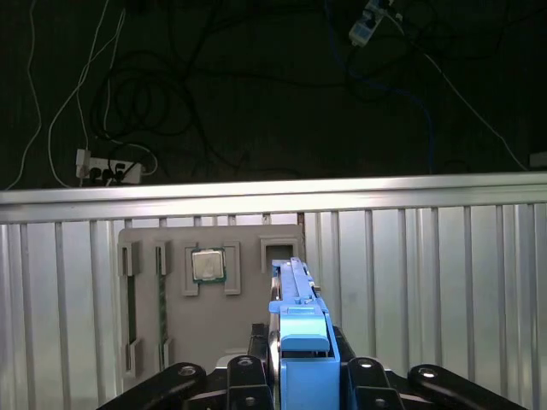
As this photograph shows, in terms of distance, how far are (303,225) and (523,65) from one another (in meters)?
1.378

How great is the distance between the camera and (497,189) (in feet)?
1.320

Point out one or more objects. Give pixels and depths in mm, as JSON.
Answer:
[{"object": "empty pocket", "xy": [279, 253], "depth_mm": 374}, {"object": "square chip", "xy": [207, 266], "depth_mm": 371}, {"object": "grey holder plate", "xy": [172, 317], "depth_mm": 383}, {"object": "disk", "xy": [299, 328], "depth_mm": 123}]

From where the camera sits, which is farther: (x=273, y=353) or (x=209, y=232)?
(x=209, y=232)

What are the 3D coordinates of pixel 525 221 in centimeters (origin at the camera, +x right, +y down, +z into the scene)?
(30.5, 1.5, 40.5)

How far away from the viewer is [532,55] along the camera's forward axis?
4.154ft

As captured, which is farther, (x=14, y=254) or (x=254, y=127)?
(x=254, y=127)

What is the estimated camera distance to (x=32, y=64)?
1207 mm

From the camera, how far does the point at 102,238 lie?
386 mm

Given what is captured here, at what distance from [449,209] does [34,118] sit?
4.535 ft

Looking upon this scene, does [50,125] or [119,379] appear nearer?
[119,379]

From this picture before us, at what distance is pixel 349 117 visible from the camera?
1236mm

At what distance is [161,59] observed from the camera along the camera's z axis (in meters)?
1.209

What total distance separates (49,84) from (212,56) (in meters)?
0.599

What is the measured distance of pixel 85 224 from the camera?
1.263 ft

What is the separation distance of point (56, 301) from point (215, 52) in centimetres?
106.6

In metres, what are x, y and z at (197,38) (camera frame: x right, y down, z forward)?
(-0.276, -0.618, 1.208)

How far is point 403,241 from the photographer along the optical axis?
1.312 feet
